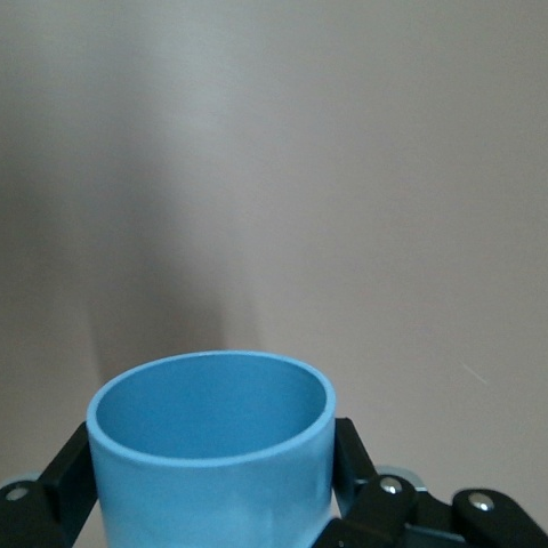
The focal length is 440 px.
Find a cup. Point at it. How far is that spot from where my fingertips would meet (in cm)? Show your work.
Where the fingertips would meet: pixel (218, 436), depth ≈ 16.4 cm
Cup: pixel (212, 442), depth ≈ 17.6 cm
Forward = object depth - fingertip depth = 17.6 - 16.4 = 1.2 cm
Right of the fingertips ≈ -0.3 cm
Down from the fingertips ≈ 0.7 cm
Distance = sqrt(forward^2 + right^2 + down^2) = sqrt(1.2^2 + (-0.3)^2 + 0.7^2) = 1.4 cm
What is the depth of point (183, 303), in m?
0.241
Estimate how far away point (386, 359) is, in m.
0.255
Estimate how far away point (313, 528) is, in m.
0.130
